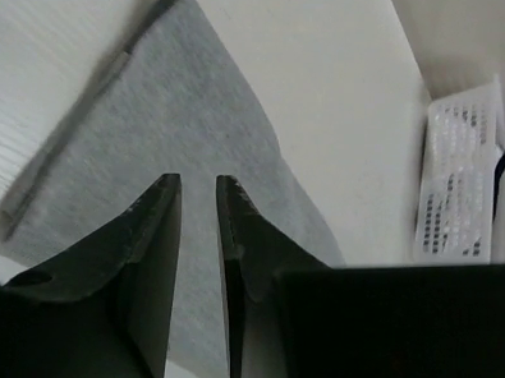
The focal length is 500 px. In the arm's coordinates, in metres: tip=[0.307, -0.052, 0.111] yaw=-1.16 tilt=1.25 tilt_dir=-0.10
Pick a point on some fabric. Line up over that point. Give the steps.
Fabric: pixel (174, 107)
Spot straight below the gripper: (1, 185)
Offset right in the picture ≈ 0.109 m
Offset up in the picture ≈ 0.044 m
Picture right, in the arm's axes = (cos(yaw), sin(yaw)) = (cos(-1.16), sin(-1.16)) = (0.399, -0.917)
Picture up, in the arm's axes = (-sin(yaw), cos(yaw)) = (0.917, 0.399)
Move = offset right × picture right + offset up × picture up = 0.109 × (0.399, -0.917) + 0.044 × (0.917, 0.399) = (0.084, -0.082) m
New position = tip + move = (0.307, -0.052) + (0.084, -0.082) = (0.391, -0.134) m
Distance to move = √(0.084² + (-0.082)²) = 0.117 m
Lined up already (within 0.02 m)? 0.117 ≥ 0.02, so no
